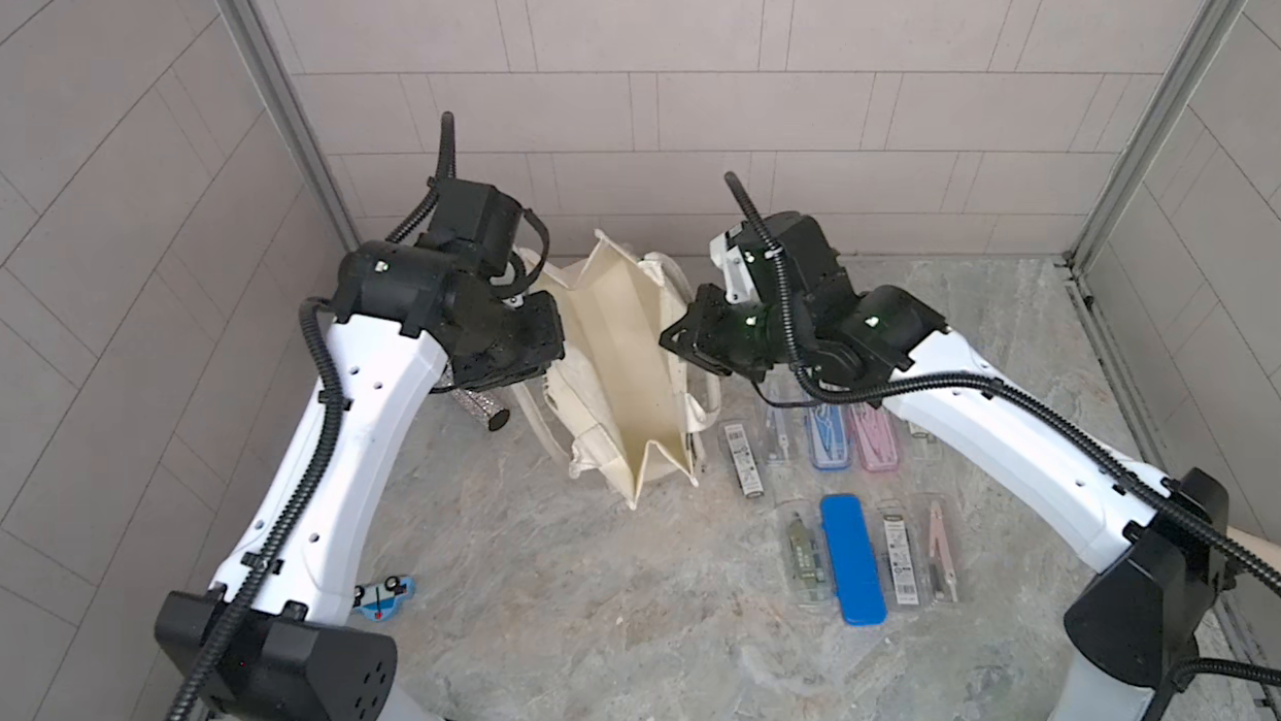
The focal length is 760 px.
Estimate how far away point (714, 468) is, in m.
0.97
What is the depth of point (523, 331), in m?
0.64
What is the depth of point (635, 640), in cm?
83.8
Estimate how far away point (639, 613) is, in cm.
86.0
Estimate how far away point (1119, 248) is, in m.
1.17
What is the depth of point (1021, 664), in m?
0.82
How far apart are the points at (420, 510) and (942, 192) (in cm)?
86.4
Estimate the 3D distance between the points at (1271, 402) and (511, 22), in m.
1.00
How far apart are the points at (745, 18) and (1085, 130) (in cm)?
51.3
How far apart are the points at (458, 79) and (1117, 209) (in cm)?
97.0
